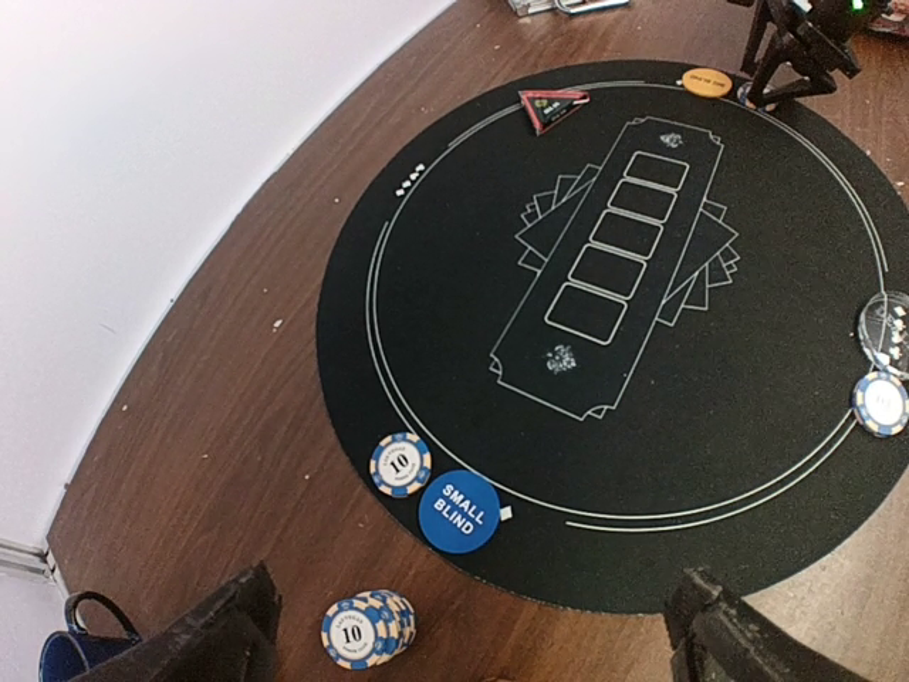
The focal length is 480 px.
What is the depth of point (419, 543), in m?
0.267
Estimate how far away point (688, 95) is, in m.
0.366
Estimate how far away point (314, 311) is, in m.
0.377
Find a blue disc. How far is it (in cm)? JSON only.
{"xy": [460, 509], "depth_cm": 26.3}
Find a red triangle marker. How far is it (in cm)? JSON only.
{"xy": [553, 107], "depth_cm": 39.6}
